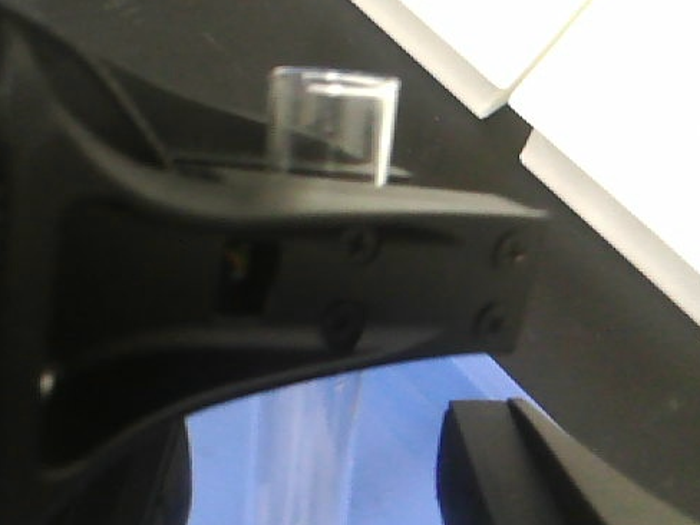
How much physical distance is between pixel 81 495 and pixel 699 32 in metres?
0.386

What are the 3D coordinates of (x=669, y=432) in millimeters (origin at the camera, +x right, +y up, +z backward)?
(150, -80, -348)

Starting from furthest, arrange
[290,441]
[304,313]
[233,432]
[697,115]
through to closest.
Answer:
[697,115]
[233,432]
[290,441]
[304,313]

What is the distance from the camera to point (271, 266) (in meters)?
0.075

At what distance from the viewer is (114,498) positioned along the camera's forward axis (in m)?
0.084

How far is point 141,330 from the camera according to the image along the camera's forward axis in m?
0.070

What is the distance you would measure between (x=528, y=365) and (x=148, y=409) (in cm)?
30.0

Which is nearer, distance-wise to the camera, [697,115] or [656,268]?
[656,268]

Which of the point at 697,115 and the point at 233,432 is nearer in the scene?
the point at 233,432

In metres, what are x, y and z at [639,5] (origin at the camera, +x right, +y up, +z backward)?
(0.139, 0.124, -0.354)

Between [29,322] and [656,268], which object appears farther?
[656,268]

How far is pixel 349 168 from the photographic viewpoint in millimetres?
102

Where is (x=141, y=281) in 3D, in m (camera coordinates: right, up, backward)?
(-0.020, -0.002, -0.068)

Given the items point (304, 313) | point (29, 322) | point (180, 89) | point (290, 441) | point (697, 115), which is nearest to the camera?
point (29, 322)

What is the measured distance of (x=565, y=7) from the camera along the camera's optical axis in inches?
13.46

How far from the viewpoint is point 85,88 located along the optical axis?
0.241 feet

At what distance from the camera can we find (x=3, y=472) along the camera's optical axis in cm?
5.9

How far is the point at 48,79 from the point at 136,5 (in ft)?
1.329

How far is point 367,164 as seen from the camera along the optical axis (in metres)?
0.102

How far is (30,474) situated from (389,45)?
40.5 cm

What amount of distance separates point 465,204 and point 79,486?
5.4 cm

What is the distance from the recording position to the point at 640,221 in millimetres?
343

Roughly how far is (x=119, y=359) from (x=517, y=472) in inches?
2.08
